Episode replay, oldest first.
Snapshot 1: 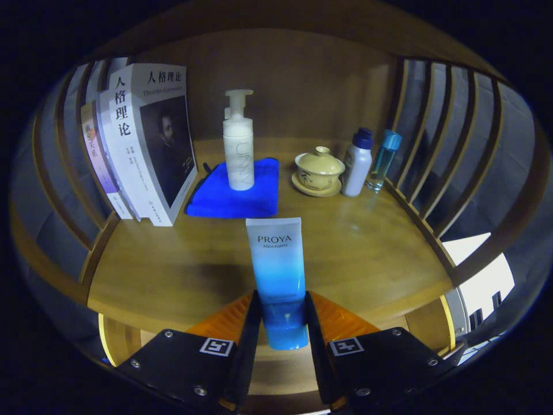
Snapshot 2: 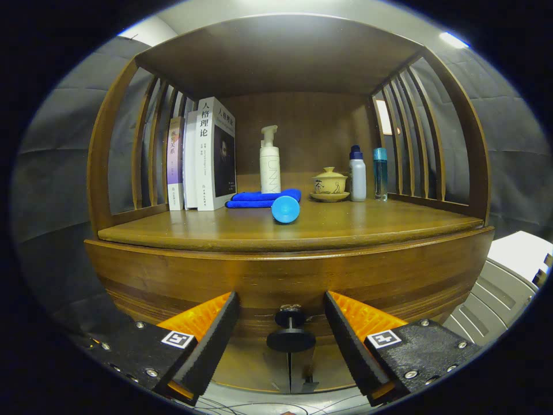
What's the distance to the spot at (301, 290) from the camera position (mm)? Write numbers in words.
one hundred thirty-nine millimetres

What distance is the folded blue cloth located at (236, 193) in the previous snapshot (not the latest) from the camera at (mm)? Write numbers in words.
two hundred eighty-seven millimetres

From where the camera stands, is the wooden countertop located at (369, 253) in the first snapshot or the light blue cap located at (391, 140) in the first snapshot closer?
the wooden countertop

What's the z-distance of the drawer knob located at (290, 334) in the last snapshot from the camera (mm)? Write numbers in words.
ninety-nine millimetres

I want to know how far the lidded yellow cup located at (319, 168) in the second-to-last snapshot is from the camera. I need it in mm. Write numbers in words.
two hundred eighty-one millimetres

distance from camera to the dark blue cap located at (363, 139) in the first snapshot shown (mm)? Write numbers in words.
two hundred fifty-seven millimetres

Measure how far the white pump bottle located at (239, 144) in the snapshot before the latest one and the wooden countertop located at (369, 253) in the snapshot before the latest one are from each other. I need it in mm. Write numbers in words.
two hundred forty-nine millimetres

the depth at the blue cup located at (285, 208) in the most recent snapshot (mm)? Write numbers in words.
two hundred fourteen millimetres

